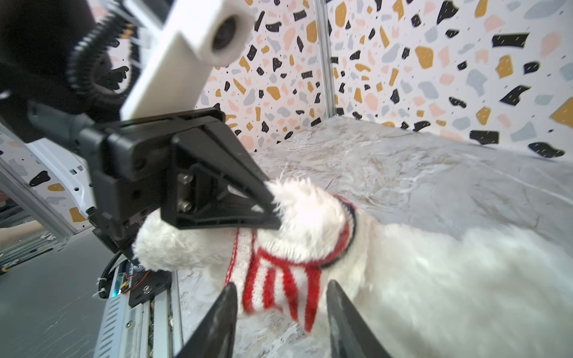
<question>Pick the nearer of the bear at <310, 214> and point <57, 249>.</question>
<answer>The bear at <310, 214>.</answer>
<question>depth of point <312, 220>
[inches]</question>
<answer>4.2 inches.</answer>
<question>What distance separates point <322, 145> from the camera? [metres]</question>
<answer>0.678 metres.</answer>
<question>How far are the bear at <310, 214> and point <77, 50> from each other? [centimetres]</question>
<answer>15.9 centimetres.</answer>
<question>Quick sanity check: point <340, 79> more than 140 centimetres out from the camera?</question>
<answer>Nope.</answer>
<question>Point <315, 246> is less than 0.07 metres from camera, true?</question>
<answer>Nope.</answer>
